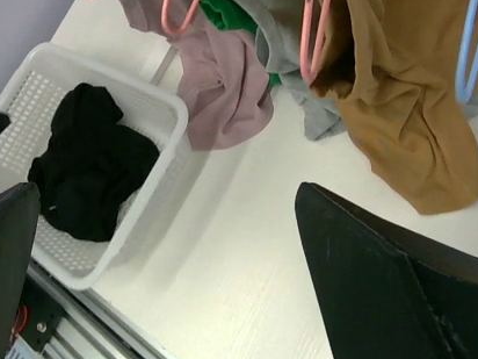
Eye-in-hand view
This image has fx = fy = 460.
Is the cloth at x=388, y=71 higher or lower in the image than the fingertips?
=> Higher.
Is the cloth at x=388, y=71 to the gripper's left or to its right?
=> Right.
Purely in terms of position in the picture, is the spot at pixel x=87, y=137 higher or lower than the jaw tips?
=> Higher.
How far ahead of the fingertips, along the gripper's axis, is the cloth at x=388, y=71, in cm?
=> About 27 centimeters.
